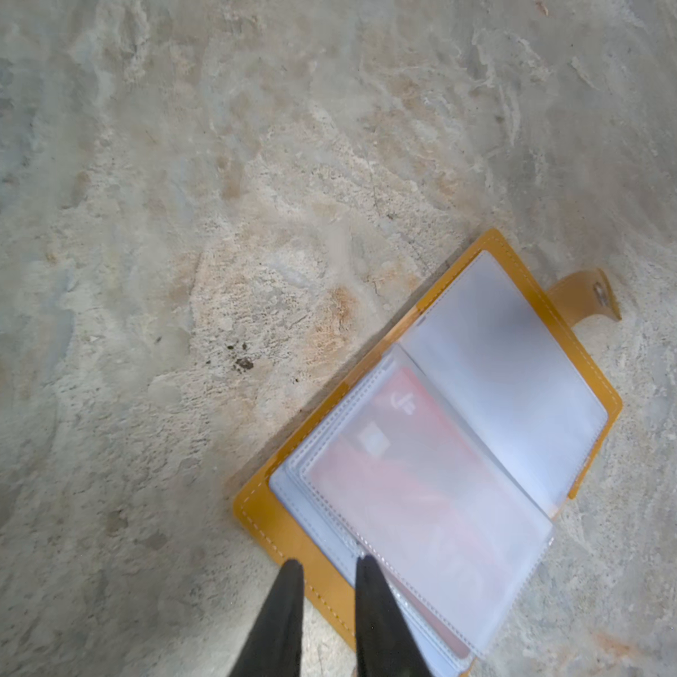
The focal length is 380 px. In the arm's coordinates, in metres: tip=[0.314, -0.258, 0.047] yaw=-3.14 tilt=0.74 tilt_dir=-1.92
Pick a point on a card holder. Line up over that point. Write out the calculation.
Card holder: pixel (263, 523)
Going straight down, the gripper lands at: (292, 545)
Offset right in the picture ≈ -0.010 m
Offset up in the picture ≈ 0.007 m
Picture right, in the arm's axes = (cos(yaw), sin(yaw)) = (cos(-3.14), sin(-3.14)) = (-1.000, -0.002)
Picture up, in the arm's axes = (-sin(yaw), cos(yaw)) = (0.002, -1.000)
Move = offset right × picture right + offset up × picture up = -0.010 × (-1.000, -0.002) + 0.007 × (0.002, -1.000) = (0.010, -0.007) m
New position = tip + move = (0.314, -0.258) + (0.010, -0.007) = (0.324, -0.265) m
Distance to move = √(0.010² + (-0.007)²) = 0.012 m
Already lined up (within 0.02 m)? 0.012 < 0.02, so yes
